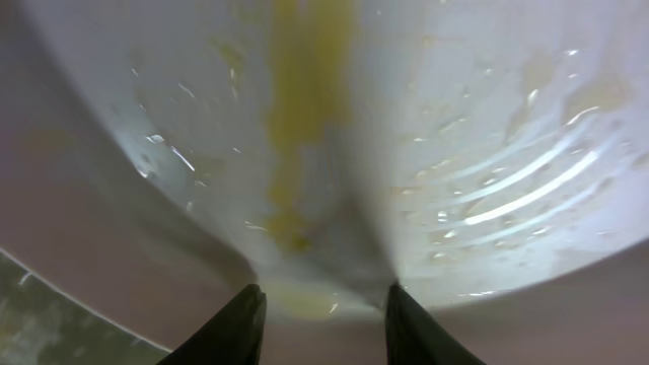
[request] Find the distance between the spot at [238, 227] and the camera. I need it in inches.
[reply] It's roughly 3.6 inches from the lens.
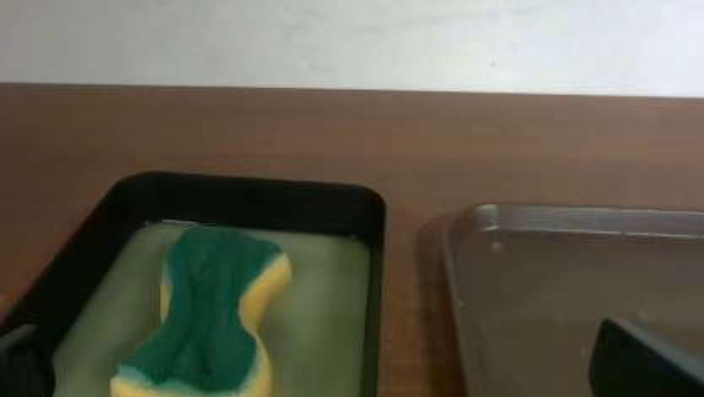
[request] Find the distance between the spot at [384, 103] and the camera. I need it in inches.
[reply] It's roughly 23.3 inches from the lens.
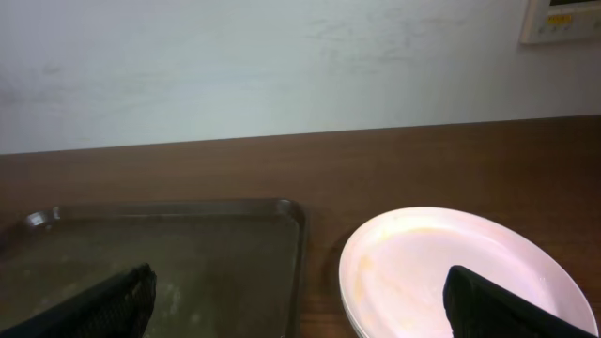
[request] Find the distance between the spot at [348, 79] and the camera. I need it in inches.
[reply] It's roughly 22.5 inches from the lens.
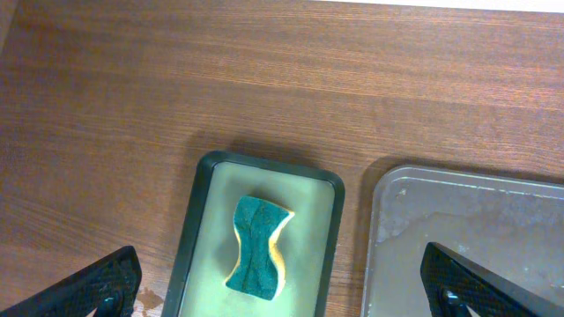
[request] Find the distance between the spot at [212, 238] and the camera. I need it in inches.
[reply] It's roughly 15.2 inches from the lens.
